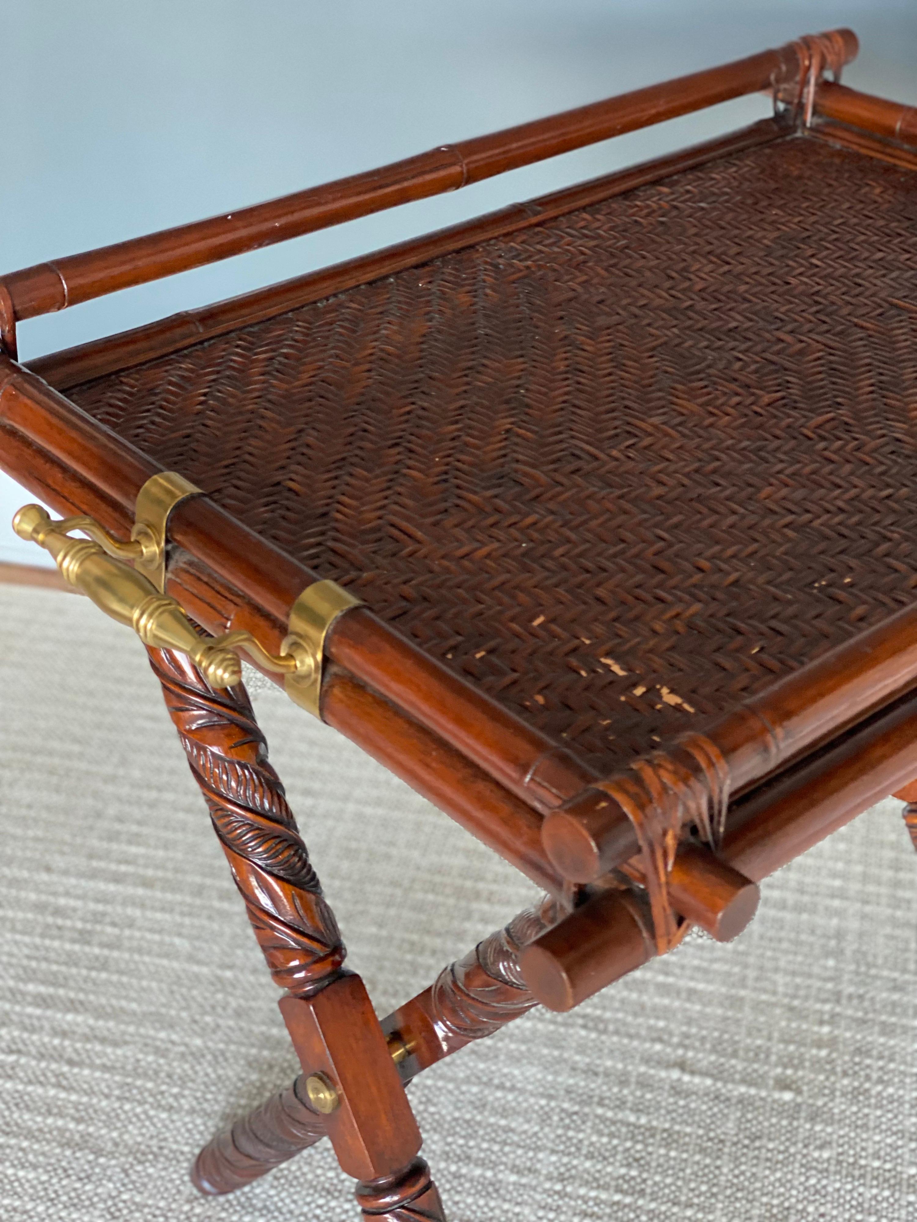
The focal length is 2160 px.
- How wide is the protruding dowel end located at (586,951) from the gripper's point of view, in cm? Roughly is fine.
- Best guess: 3cm.
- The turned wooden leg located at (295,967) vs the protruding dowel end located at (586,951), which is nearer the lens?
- The protruding dowel end sits closer.
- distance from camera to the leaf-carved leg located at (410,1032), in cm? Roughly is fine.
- Roughly 114cm.
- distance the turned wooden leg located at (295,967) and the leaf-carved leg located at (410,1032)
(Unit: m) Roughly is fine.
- I get 0.10m.
